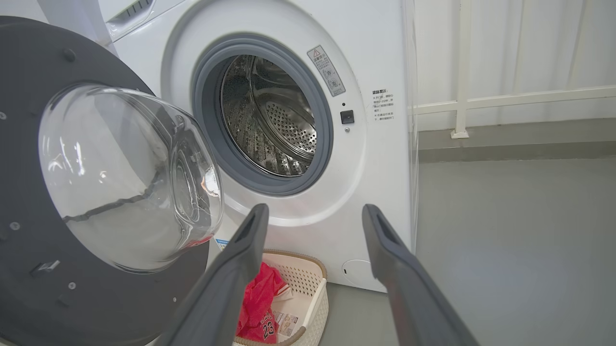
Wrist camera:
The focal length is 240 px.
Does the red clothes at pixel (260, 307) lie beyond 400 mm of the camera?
Yes
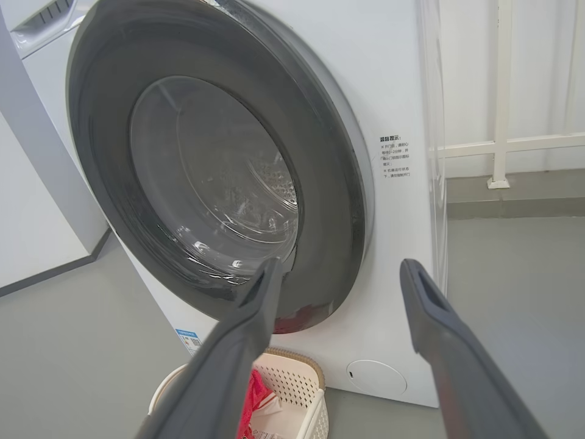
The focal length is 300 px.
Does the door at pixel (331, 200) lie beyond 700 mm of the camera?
No
